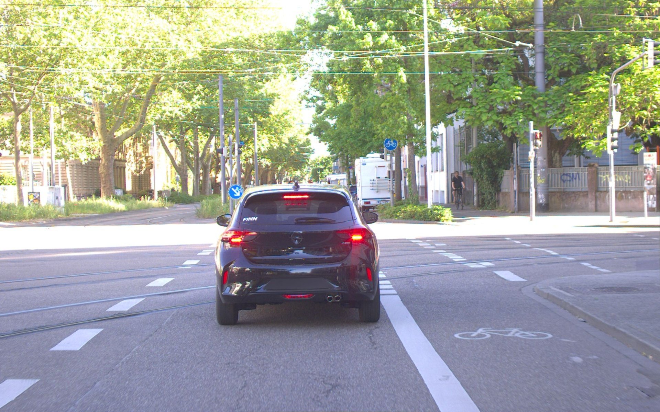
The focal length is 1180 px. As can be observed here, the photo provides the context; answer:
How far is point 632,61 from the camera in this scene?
44.1 metres

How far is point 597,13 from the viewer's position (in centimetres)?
4524

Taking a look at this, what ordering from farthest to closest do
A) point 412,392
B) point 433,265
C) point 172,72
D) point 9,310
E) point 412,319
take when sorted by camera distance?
point 172,72, point 433,265, point 9,310, point 412,319, point 412,392

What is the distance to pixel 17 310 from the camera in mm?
14315

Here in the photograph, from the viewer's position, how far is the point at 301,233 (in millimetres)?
11335

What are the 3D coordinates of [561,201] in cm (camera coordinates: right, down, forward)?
(927, -3, 4672)

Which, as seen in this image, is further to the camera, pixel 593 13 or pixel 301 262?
pixel 593 13

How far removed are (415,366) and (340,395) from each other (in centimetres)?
144

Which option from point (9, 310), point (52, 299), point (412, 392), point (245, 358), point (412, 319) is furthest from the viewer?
point (52, 299)

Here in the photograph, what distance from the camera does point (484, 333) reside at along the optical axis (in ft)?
38.3

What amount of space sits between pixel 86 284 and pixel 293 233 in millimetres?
7654

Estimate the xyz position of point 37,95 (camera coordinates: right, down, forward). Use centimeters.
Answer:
(-1586, -578, 6444)

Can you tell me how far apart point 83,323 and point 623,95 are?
29.4 meters

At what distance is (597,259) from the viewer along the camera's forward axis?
2090 centimetres

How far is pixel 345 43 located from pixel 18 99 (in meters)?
24.3

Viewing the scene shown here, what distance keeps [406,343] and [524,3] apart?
123 ft

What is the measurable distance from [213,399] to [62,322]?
516 centimetres

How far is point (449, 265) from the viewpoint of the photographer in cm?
2009

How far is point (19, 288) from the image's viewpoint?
17495 millimetres

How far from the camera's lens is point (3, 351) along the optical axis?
35.1 ft

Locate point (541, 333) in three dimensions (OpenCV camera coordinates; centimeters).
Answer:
(207, 127, 1144)

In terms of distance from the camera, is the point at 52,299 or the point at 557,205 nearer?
the point at 52,299

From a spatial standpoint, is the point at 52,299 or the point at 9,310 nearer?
the point at 9,310
